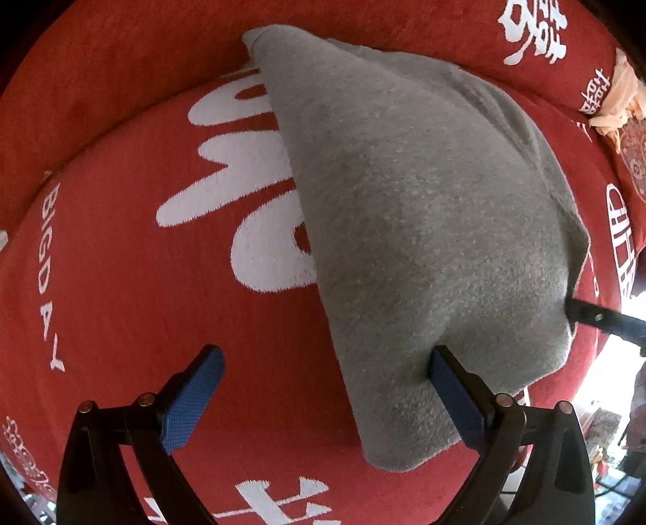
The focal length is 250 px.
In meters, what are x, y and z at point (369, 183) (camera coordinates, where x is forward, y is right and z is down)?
(0.124, 0.024, -0.048)

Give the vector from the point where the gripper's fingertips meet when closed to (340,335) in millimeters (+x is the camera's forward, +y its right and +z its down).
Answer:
(-1, 9, -2)

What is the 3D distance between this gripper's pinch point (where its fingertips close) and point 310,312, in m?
0.020

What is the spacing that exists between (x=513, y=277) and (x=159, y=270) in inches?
8.95

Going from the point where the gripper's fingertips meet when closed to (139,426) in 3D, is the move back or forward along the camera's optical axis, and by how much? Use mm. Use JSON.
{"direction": "back", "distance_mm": 81}

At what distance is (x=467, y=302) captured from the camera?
118 millimetres

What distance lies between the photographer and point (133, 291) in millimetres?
136

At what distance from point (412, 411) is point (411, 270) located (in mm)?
71

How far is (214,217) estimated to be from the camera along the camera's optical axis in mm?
147

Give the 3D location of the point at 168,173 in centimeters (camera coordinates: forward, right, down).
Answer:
(14.6, -11.4, -7.4)

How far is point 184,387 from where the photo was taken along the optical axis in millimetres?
74

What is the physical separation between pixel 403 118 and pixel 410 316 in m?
0.120

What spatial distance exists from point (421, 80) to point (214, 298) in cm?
24.4

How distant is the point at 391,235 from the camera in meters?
0.121

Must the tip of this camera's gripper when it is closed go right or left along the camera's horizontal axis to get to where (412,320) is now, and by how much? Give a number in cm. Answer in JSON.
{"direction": "right", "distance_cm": 4.4}

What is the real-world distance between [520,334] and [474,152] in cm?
12.8

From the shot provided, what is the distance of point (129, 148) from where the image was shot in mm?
146

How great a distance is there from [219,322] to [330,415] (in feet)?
0.294

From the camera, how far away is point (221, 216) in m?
0.147

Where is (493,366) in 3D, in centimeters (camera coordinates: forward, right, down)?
(11.6, 10.1, 5.5)

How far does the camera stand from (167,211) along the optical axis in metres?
0.144

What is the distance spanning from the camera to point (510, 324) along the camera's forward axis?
12.1 cm
